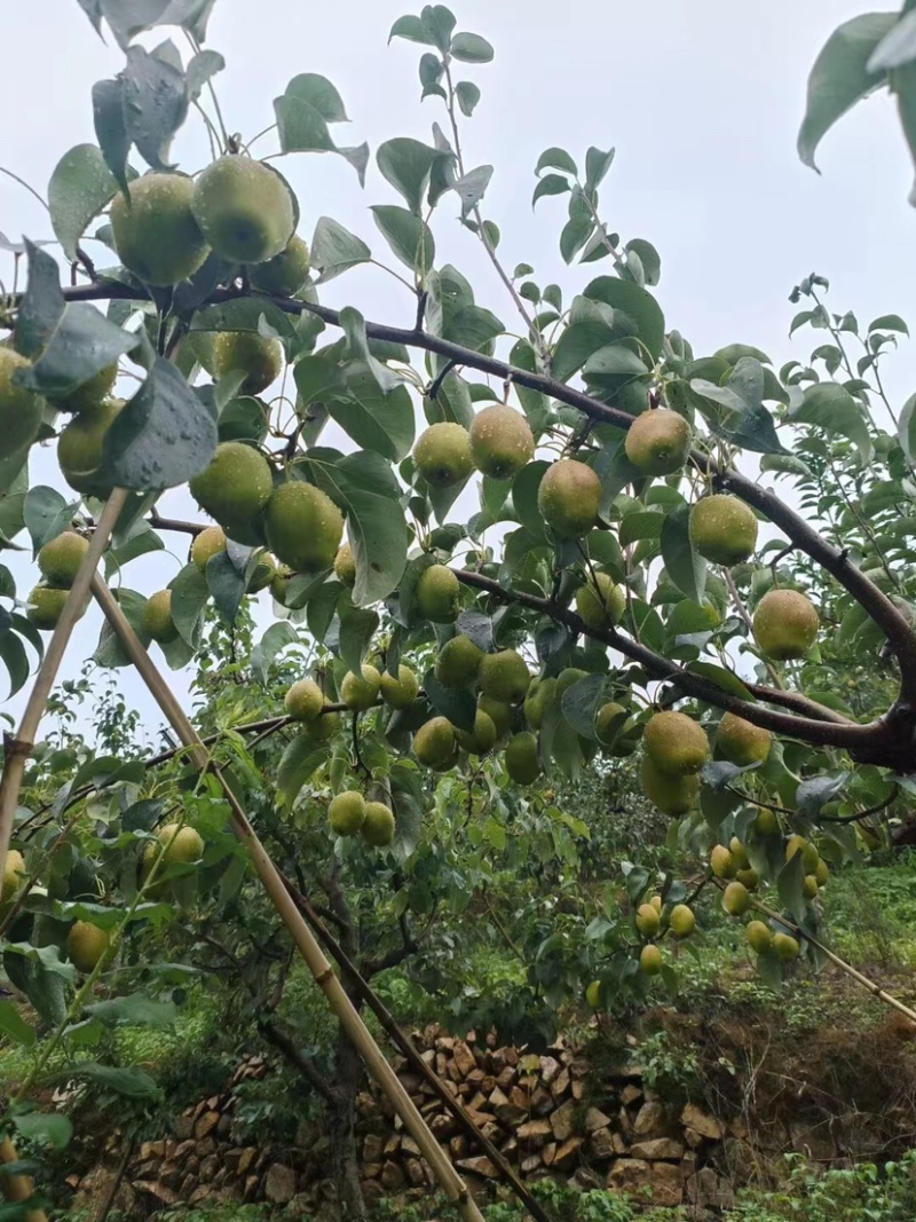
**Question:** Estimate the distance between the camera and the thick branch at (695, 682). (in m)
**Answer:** 1.166 m, roughly.

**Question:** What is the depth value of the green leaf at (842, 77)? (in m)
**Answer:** Roughly 0.561 m.

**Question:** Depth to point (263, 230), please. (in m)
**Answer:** The camera is 0.818 m from point (263, 230).

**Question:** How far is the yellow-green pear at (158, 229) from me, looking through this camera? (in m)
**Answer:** It's 0.815 m away.

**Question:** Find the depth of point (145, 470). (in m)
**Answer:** Its depth is about 0.666 m.

